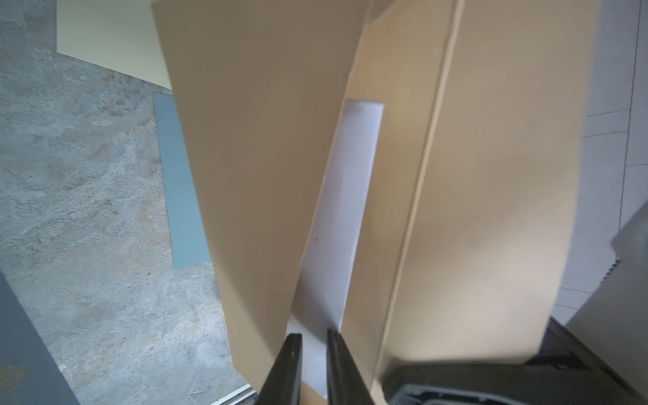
Prompt: Compared with the spot at [448, 157], is the spot at [80, 84] farther from the camera? Reply YES or NO.
Response: YES

Prompt: From this vantage point, how far off is the spot at [56, 379]?
Response: ~24.2 centimeters

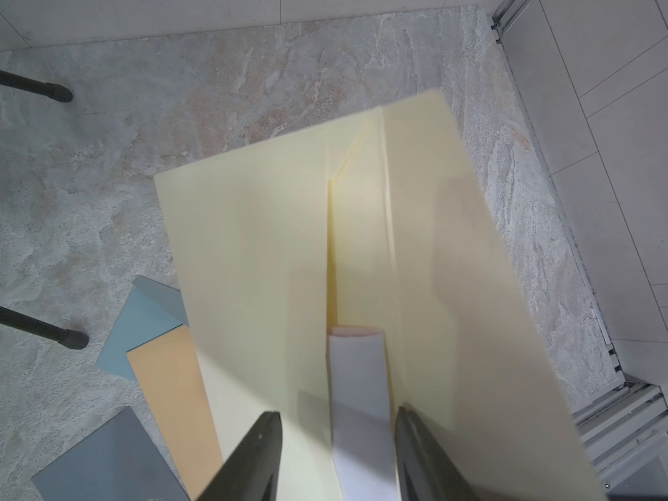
Prompt: Compared with the spot at [466, 445], is the spot at [525, 265] farther from the camera? Reply YES or NO.
Response: YES

Prompt: From this vantage point, how far off is the spot at [342, 95]?
Response: ~45.4 centimeters

